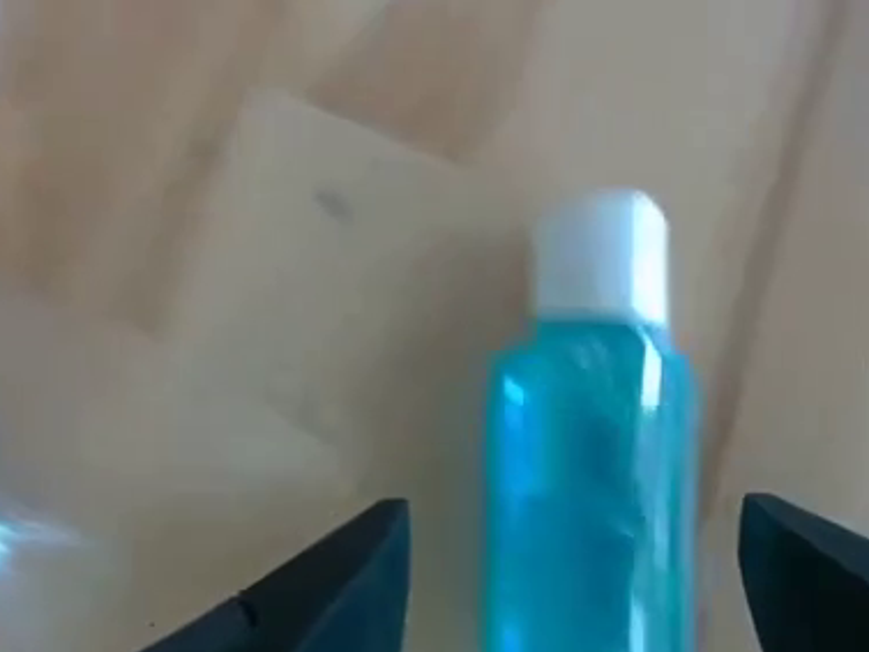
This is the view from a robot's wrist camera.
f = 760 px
Tell me the distance from the viewpoint to the small blue bottle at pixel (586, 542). Round it. Answer in a sentence. It's roughly 11 centimetres from the lens.
